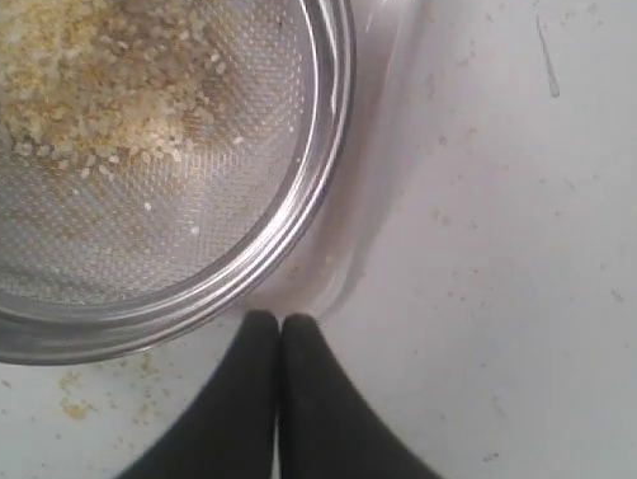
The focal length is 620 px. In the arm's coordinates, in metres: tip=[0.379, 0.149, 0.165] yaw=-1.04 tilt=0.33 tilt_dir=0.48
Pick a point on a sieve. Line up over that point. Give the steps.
Sieve: pixel (13, 262)
Spot straight below the gripper: (270, 284)
Offset right in the picture ≈ -0.107 m
Offset up in the picture ≈ 0.009 m
Picture right, in the arm's axes = (cos(yaw), sin(yaw)) = (cos(-1.04), sin(-1.04)) = (0.506, -0.862)
Picture up, in the arm's axes = (-sin(yaw), cos(yaw)) = (0.862, 0.506)
Move = offset right × picture right + offset up × picture up = -0.107 × (0.506, -0.862) + 0.009 × (0.862, 0.506) = (-0.046, 0.097) m
New position = tip + move = (0.379, 0.149) + (-0.046, 0.097) = (0.333, 0.246) m
Length of the move = √((-0.046)² + 0.097²) = 0.107 m
Lined up to begin with (within 0.02 m)? 0.107 ≥ 0.02, so no
